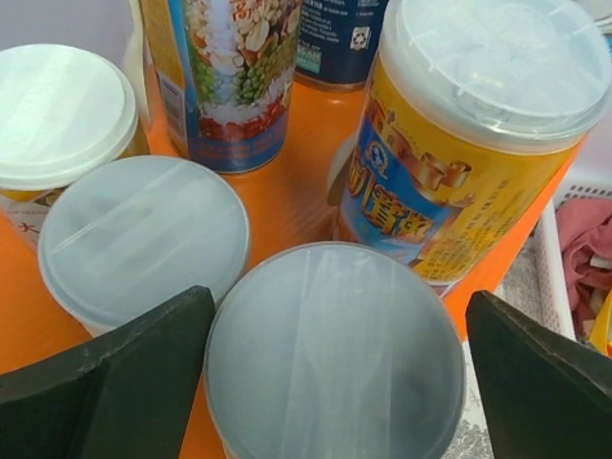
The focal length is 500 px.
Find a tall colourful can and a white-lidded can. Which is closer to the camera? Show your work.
Tall colourful can: at (492, 76), depth ≈ 12.6 cm
White-lidded can: at (146, 228), depth ≈ 16.9 cm
Compare the depths: 12.6 < 16.9
Answer: tall colourful can
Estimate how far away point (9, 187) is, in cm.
17.2
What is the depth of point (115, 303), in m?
0.156
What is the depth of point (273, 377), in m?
0.136
